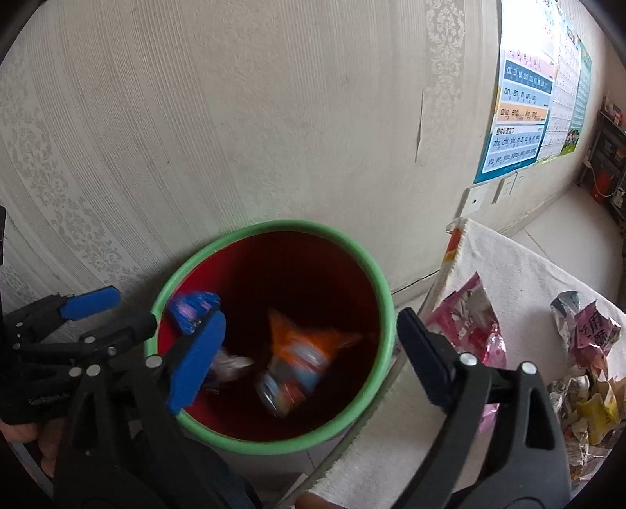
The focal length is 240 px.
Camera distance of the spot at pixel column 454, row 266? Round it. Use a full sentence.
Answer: The range from the camera to the spot at pixel column 454, row 266 is 0.24 m.
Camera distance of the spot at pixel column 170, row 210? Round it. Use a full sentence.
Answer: The range from the camera to the spot at pixel column 170, row 210 is 0.24 m.
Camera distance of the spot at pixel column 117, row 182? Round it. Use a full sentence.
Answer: The range from the camera to the spot at pixel column 117, row 182 is 0.19 m.
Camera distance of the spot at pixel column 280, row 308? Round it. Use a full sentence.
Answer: The range from the camera to the spot at pixel column 280, row 308 is 0.38 m.
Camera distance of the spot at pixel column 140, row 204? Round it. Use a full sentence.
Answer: The range from the camera to the spot at pixel column 140, row 204 is 0.22 m.
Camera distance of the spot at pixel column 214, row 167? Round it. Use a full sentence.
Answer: The range from the camera to the spot at pixel column 214, row 167 is 0.23 m.
